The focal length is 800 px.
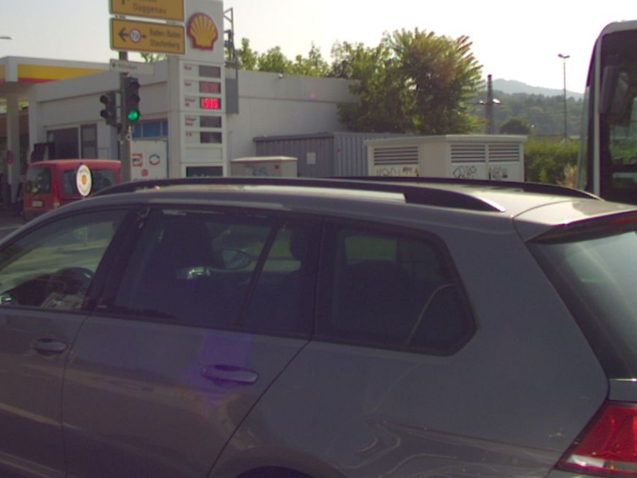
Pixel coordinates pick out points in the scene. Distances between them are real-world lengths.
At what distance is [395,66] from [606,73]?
17.4m

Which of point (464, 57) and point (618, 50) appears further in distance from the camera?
point (464, 57)

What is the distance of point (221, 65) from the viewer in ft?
56.1

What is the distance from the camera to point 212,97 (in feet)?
53.0

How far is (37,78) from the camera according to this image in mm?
26694

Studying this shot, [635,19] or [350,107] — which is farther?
[350,107]

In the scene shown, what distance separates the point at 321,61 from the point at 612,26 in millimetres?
21313

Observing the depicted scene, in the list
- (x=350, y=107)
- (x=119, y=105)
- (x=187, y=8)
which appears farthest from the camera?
(x=350, y=107)

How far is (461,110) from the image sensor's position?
25.1 metres

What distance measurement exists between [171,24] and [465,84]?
38.9ft

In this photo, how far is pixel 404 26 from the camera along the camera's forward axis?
24425mm

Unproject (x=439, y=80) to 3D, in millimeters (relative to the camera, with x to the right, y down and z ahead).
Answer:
(3688, -4751, 24612)

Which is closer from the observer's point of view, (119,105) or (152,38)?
(152,38)

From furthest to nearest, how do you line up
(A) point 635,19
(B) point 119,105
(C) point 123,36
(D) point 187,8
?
(B) point 119,105 → (D) point 187,8 → (C) point 123,36 → (A) point 635,19

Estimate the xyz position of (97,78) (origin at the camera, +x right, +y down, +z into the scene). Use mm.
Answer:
(-6869, -4814, 23894)

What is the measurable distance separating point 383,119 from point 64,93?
10403mm

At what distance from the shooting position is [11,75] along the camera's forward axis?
26.0m

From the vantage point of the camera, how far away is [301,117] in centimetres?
2460

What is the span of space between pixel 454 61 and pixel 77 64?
13336 mm

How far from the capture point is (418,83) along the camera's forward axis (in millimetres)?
24300

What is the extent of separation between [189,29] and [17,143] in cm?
1842

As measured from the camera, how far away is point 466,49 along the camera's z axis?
2533 centimetres

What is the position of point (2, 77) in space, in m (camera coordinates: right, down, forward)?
(-10.91, -5.39, 26.28)
